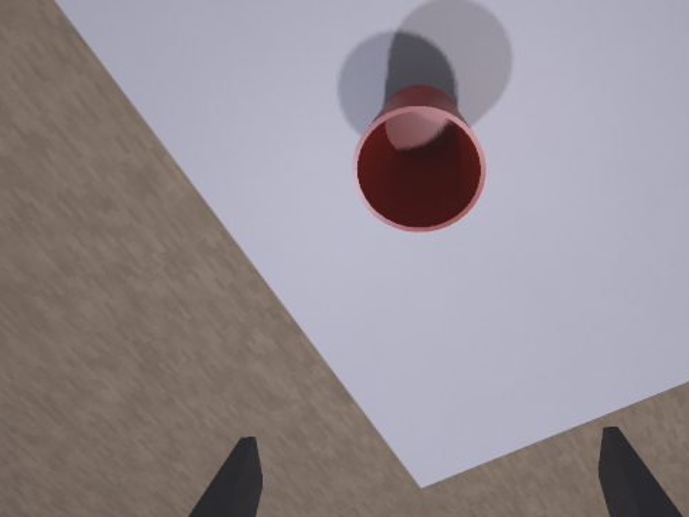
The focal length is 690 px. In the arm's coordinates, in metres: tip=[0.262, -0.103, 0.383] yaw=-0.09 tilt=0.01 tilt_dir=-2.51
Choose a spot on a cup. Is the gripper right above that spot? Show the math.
Cup: at (418, 162)
Going straight down, the gripper lands at: (426, 37)
Offset right in the picture ≈ -0.008 m
Offset up in the picture ≈ -0.082 m
Picture right, in the arm's axes = (cos(yaw), sin(yaw)) = (cos(-0.09), sin(-0.09)) = (0.996, -0.090)
Picture up, in the arm's axes = (-sin(yaw), cos(yaw)) = (0.090, 0.996)
Move = offset right × picture right + offset up × picture up = -0.008 × (0.996, -0.090) + (-0.082) × (0.090, 0.996) = (-0.015, -0.081) m
Goal = tip + move = (0.262, -0.103) + (-0.015, -0.081) = (0.247, -0.184) m
Length of the move = √((-0.015)² + (-0.081)²) = 0.082 m
Lined up (within 0.02 m)? 0.082 ≥ 0.02, so no
